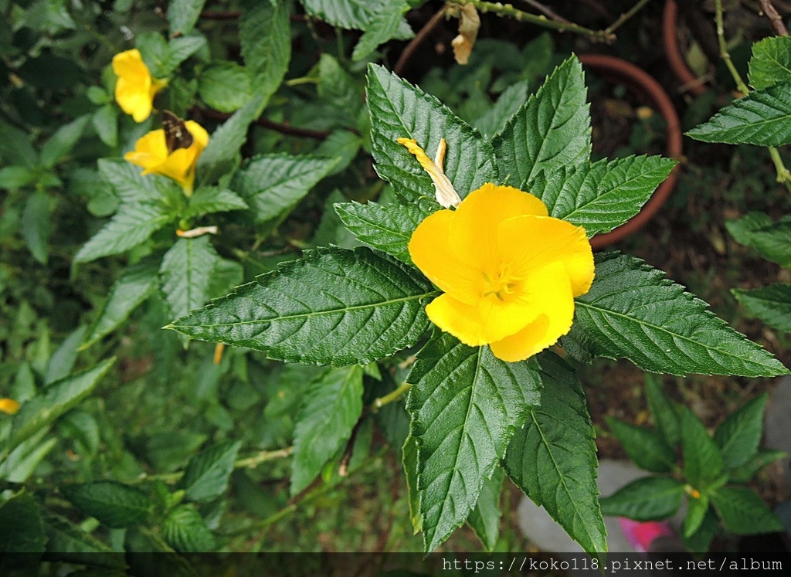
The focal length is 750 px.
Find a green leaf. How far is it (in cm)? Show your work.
Position in the image: (322, 317)
Opposite edges: (170, 326), (436, 293)
Apparent size = √((436 - 170)² + (326 - 293)²) = 268 px
Physical size ≈ 8.0 cm
Depth = focal length · physical size / apparent size = 750 · 8.0 / 268 = 22.4 cm
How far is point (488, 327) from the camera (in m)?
0.212
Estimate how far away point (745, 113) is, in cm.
24.1
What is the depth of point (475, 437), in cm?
21.7
